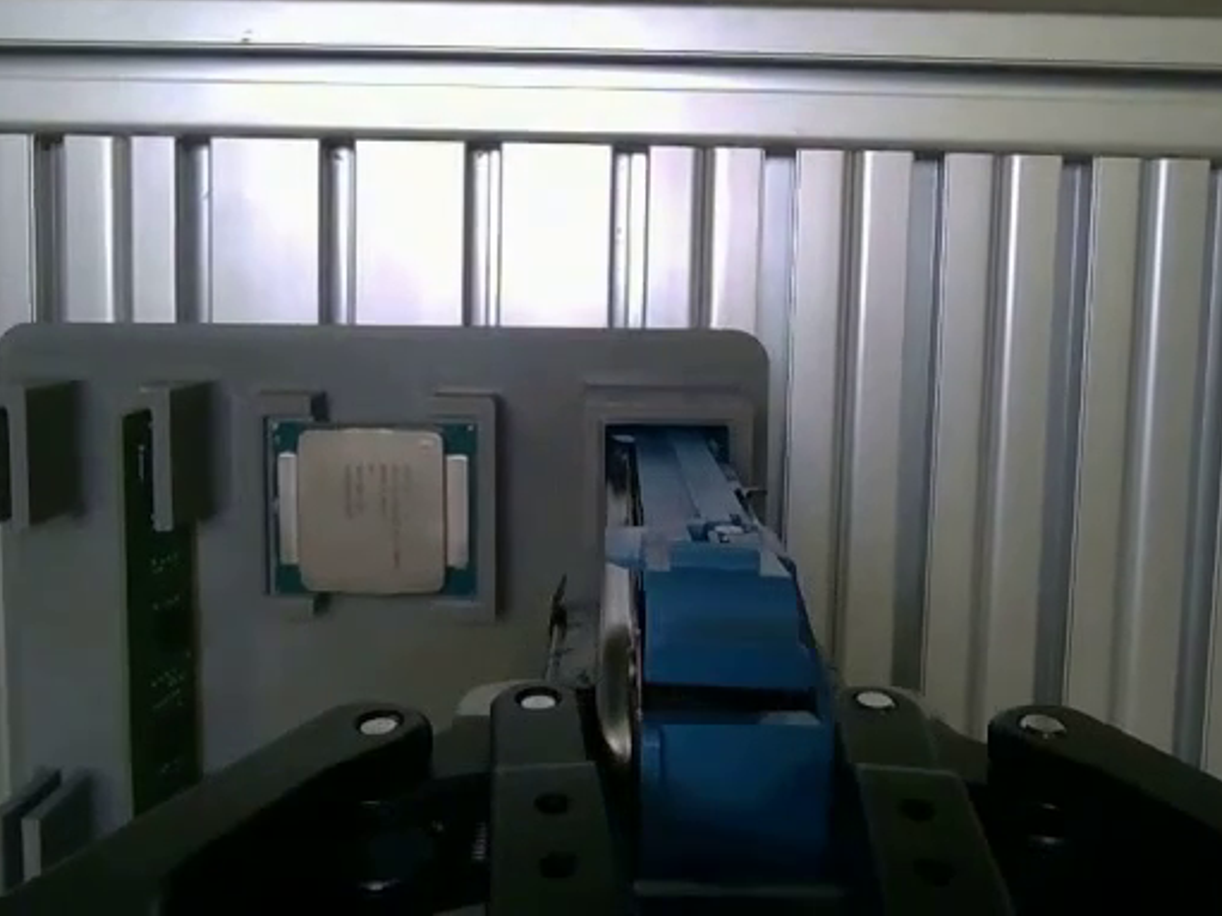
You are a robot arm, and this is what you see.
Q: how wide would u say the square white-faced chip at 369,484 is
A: 1.5 inches
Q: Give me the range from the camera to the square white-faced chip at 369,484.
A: 9.3 inches
